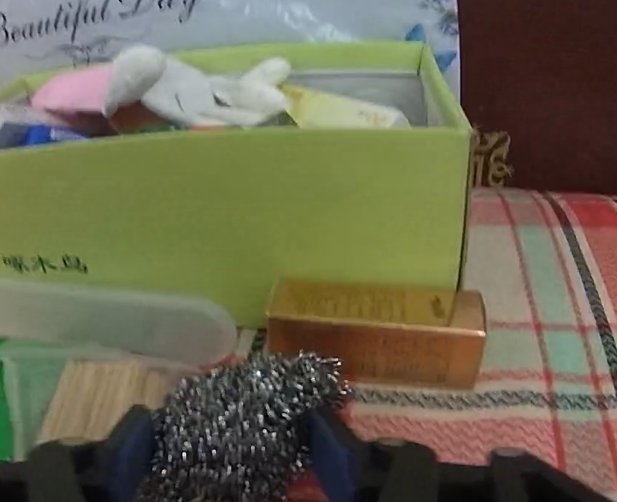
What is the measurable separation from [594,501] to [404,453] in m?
0.036

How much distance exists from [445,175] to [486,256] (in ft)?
0.337

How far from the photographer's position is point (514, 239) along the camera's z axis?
28.1cm

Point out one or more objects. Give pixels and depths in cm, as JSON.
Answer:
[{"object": "grey steel-wool scourer", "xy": [248, 419], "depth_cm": 13.0}, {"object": "frosted plastic case", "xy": [96, 316], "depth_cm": 22.0}, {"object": "open lime-green box", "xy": [191, 207], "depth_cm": 20.0}, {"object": "gold box", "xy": [373, 332], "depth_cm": 19.2}]

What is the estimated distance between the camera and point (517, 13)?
11.56 inches

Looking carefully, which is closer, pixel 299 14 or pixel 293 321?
pixel 293 321

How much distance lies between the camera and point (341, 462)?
0.323 ft

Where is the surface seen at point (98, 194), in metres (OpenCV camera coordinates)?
(-0.082, -0.023, 0.201)

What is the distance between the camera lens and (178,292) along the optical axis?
22.3 centimetres

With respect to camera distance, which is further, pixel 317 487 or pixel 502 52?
pixel 502 52

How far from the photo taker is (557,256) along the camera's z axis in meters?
0.265

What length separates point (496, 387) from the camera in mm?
199

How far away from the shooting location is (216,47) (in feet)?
1.056

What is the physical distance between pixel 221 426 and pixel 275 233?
0.090m

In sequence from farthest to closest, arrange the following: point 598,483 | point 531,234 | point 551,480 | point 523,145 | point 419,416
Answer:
point 523,145
point 531,234
point 419,416
point 598,483
point 551,480

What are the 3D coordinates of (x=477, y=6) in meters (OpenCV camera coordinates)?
(0.107, -0.148, 0.296)

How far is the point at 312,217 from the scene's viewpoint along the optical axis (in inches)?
7.76

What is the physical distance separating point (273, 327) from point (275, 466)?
0.247ft
